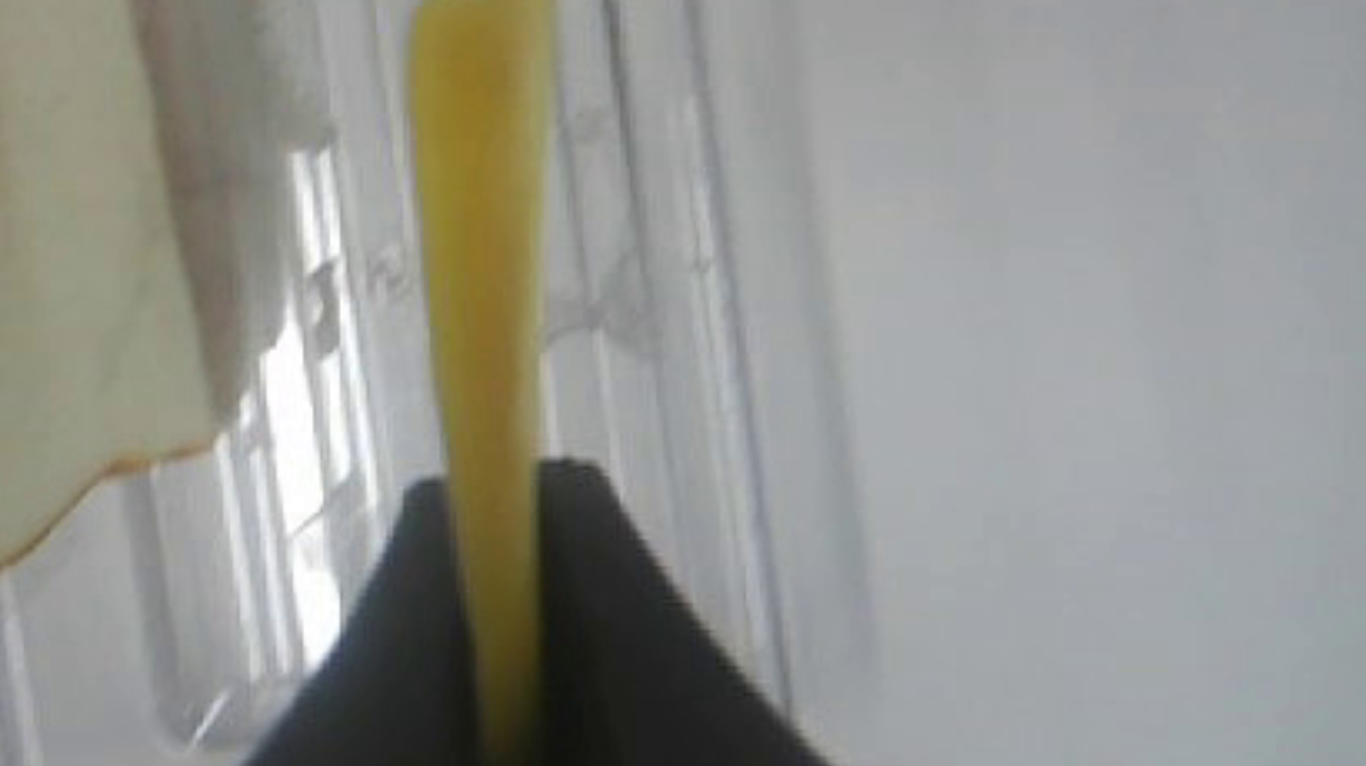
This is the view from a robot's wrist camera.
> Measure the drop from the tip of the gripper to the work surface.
Approximately 0.197 meters
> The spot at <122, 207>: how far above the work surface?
Approximately 0.039 meters
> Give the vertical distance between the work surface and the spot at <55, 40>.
Approximately 0.051 meters
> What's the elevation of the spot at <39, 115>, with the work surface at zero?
Approximately 0.060 meters
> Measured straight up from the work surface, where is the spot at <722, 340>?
Approximately 0.000 meters
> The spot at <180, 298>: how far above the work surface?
Approximately 0.025 meters
